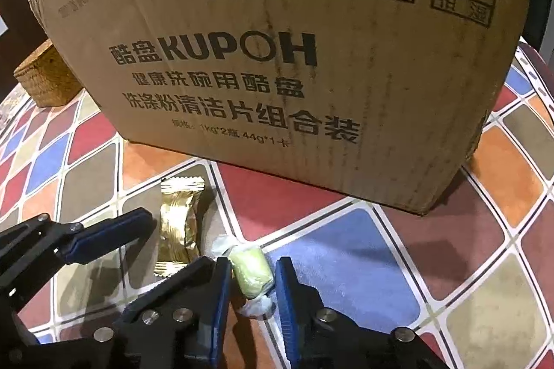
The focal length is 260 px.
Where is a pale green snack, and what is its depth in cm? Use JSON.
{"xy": [252, 273], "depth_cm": 12.0}
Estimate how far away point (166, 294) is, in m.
0.101
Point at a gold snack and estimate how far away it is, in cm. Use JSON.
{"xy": [181, 193], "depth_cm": 14.6}
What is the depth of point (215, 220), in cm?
15.2
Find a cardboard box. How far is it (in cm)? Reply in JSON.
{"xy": [338, 45], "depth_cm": 6.6}
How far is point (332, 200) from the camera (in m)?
0.143
